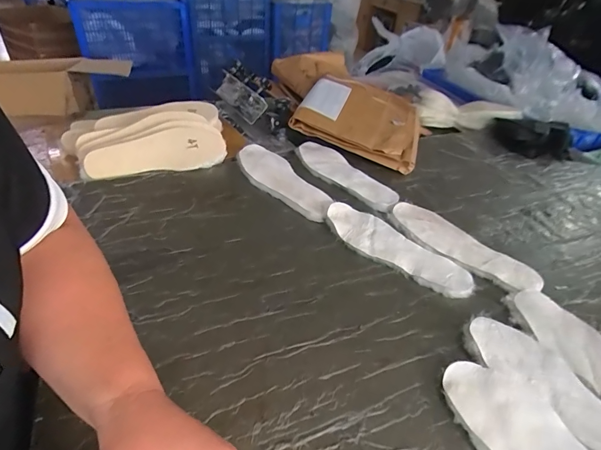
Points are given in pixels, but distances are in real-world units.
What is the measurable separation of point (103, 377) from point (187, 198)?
464 millimetres

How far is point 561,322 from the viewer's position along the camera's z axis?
51.5 centimetres

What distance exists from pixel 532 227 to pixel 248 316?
22.72 inches

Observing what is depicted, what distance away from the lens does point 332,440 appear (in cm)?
38.4

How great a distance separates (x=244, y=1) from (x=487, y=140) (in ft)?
6.341

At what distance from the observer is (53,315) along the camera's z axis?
277 millimetres

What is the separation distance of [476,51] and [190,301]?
4.553 ft

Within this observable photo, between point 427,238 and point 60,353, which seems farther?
point 427,238

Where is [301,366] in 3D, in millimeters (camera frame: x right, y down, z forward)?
(1, 171, 445)

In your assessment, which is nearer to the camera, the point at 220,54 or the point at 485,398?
the point at 485,398

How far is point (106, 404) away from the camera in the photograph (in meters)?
0.240

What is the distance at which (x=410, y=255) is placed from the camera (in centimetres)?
60.0

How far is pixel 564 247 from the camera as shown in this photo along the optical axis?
26.31 inches

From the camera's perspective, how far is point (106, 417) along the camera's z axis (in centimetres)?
23.6

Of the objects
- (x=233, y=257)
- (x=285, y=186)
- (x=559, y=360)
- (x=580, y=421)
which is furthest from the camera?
(x=285, y=186)

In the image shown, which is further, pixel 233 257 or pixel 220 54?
pixel 220 54

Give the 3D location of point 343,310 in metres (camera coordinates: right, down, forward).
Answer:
(0.060, 0.121, 0.517)

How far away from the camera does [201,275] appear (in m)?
0.549

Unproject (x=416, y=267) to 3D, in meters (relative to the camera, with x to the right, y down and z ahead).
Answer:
(0.182, 0.066, 0.579)

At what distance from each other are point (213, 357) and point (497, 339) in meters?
0.367

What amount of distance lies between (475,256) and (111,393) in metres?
0.551

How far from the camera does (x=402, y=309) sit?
1.735 ft

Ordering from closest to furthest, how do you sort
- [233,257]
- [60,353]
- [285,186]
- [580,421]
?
[60,353]
[580,421]
[233,257]
[285,186]
